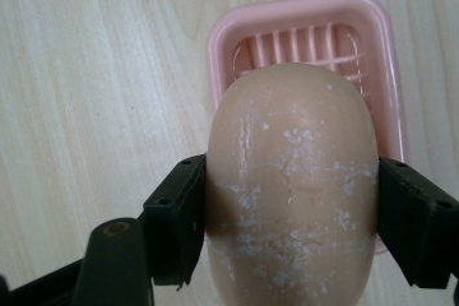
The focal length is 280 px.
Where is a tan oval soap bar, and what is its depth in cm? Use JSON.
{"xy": [291, 160], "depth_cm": 7.2}
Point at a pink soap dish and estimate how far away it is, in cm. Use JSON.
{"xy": [330, 35], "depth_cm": 13.0}
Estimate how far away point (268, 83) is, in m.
0.077
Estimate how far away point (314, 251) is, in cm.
7.2
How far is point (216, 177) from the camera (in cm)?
7.8
